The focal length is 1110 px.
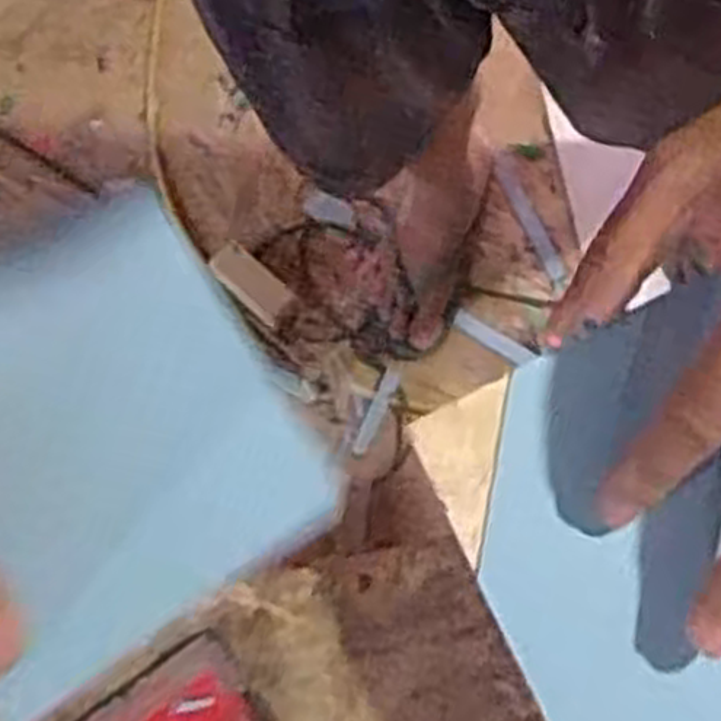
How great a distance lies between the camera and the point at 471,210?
4.033 ft

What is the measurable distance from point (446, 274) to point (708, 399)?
909 mm

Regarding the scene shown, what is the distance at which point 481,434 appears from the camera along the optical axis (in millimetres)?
373

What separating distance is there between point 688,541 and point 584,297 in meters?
0.083

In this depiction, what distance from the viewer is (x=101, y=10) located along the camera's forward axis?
4.184ft

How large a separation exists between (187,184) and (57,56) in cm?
26.2

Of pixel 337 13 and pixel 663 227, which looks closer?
pixel 663 227

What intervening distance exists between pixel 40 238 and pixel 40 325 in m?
0.993

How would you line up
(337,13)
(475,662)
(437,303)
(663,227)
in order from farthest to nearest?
(437,303) → (337,13) → (475,662) → (663,227)

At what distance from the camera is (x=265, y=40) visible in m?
0.685

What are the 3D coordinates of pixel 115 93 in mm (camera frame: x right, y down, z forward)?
(-283, -308, 1271)

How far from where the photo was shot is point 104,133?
1265 millimetres

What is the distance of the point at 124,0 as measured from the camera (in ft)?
4.196

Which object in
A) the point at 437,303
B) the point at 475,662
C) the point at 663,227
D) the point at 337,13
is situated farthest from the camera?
the point at 437,303

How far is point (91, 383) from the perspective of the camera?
37.3 cm

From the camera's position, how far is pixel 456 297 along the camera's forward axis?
4.022ft

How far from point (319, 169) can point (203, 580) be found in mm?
435

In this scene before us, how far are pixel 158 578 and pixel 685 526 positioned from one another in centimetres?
16.6

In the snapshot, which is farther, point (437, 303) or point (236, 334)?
point (437, 303)

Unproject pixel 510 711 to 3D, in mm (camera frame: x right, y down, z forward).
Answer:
(53, 121, 410)

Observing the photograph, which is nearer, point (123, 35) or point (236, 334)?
point (236, 334)

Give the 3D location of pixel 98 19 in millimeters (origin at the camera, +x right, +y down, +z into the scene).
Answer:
(-307, -398, 1276)

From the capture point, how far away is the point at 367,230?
125.6 centimetres
